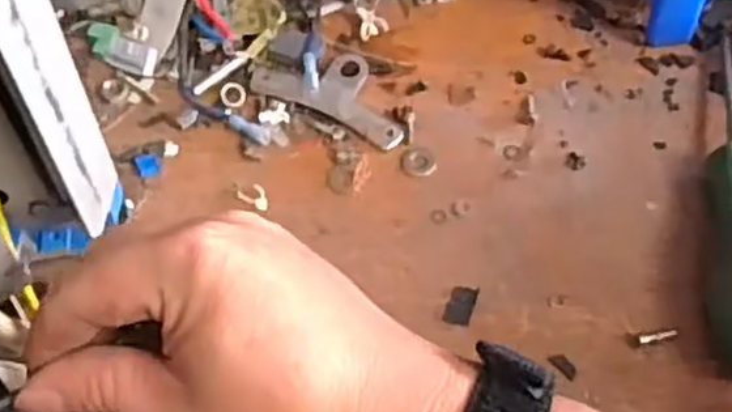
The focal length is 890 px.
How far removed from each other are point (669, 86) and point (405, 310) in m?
0.189

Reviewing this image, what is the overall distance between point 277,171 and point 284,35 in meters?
0.079

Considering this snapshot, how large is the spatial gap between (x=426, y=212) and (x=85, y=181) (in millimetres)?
157

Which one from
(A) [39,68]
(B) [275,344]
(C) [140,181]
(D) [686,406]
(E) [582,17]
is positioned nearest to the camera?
(B) [275,344]

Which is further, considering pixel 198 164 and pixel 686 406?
pixel 198 164

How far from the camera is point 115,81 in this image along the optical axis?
1.558 feet

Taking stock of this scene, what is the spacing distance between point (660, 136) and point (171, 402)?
29.6cm

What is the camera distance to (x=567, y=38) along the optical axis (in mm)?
480

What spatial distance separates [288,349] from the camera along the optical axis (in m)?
0.235

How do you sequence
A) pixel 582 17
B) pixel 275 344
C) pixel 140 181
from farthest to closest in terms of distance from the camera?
pixel 582 17
pixel 140 181
pixel 275 344

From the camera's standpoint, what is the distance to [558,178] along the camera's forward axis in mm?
435

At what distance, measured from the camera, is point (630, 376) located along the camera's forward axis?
0.381 m

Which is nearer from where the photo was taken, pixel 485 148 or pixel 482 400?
pixel 482 400

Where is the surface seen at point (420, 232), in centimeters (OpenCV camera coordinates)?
(2.6, 1.2, 42.4)

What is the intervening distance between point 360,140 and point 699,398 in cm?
19.8

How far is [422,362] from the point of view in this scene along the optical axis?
0.247 m

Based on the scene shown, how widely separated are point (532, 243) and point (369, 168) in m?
0.089

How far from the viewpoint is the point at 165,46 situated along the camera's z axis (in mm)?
478

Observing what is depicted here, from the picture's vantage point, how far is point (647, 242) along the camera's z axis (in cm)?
41.5

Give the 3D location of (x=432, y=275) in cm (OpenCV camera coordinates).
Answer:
(3.1, 3.2, 41.1)

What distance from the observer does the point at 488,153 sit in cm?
44.3

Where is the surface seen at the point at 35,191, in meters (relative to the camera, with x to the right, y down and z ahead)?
(-0.145, -0.006, 0.396)

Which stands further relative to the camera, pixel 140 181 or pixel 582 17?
pixel 582 17
